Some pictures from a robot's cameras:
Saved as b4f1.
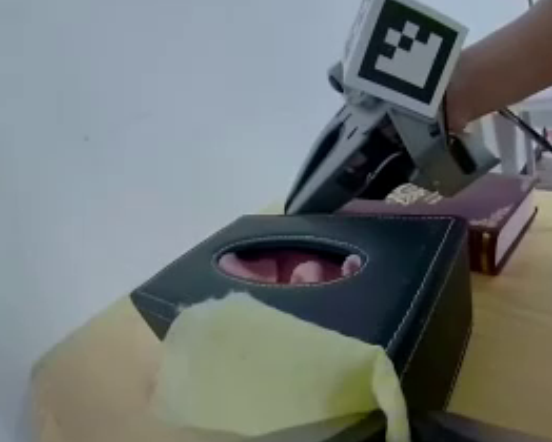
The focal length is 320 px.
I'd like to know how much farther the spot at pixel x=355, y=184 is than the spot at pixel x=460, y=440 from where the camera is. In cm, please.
16.6 centimetres.
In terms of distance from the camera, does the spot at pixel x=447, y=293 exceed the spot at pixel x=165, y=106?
No.
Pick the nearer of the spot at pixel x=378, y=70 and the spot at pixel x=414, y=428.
The spot at pixel x=414, y=428.
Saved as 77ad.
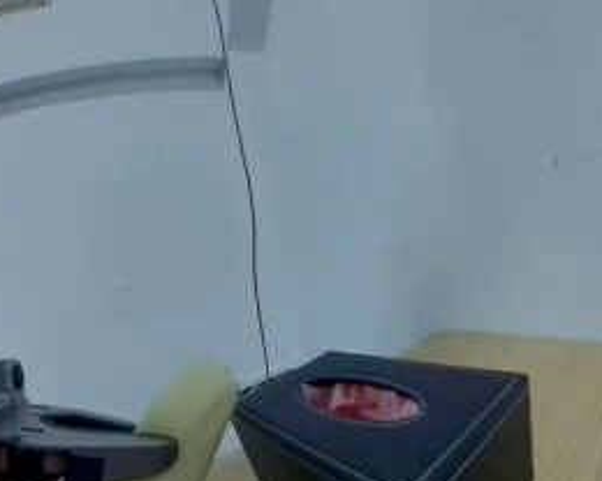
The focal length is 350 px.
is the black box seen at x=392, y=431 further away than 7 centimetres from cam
Yes.
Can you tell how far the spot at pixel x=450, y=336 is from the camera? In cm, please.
52.2 centimetres.
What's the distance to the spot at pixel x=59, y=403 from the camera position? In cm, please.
60.5 centimetres.
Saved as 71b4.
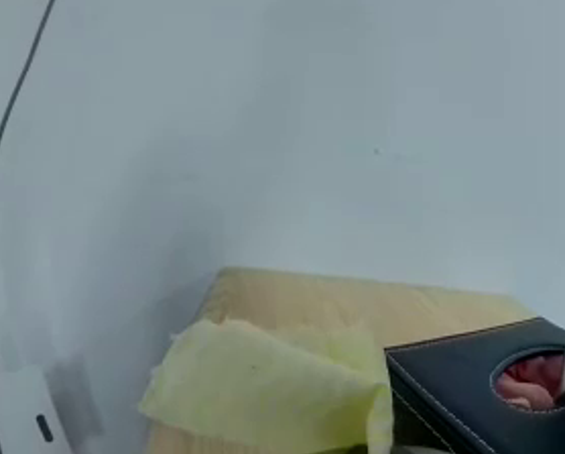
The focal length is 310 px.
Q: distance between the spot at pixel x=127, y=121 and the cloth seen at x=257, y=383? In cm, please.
51.9 centimetres.
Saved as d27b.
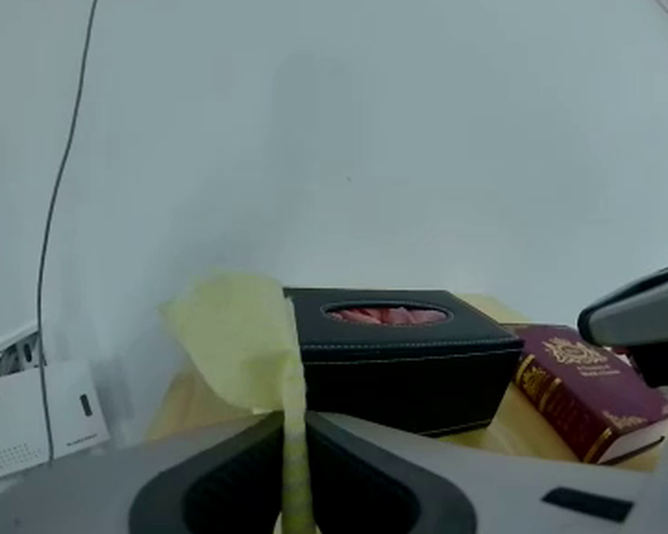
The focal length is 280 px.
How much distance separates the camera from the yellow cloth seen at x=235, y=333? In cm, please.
10.9 centimetres.
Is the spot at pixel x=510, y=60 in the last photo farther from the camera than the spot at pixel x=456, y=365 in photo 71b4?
Yes.
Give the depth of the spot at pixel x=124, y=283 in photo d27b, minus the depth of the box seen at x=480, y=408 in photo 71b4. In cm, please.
41.3 centimetres.
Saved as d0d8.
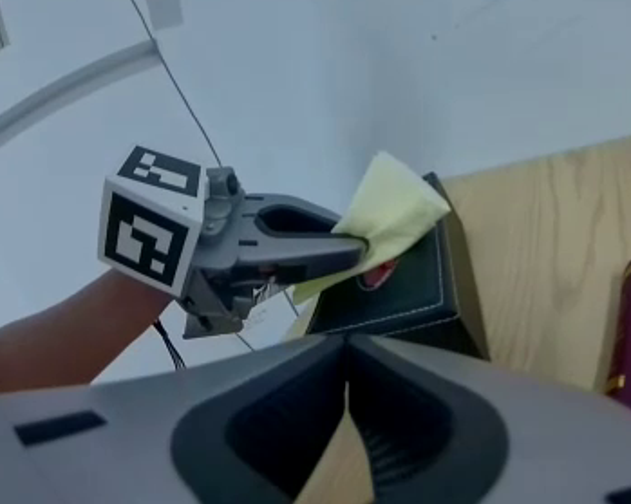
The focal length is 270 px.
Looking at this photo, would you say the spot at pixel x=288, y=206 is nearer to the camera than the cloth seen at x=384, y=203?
No.
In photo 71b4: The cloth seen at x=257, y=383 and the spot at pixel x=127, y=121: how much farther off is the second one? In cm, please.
40.3 centimetres.
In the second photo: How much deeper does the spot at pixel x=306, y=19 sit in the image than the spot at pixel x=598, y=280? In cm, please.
41.0 centimetres.
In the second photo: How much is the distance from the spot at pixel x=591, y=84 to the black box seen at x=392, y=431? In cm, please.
43.4 centimetres.
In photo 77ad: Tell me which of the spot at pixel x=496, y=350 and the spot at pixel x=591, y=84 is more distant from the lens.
The spot at pixel x=496, y=350.
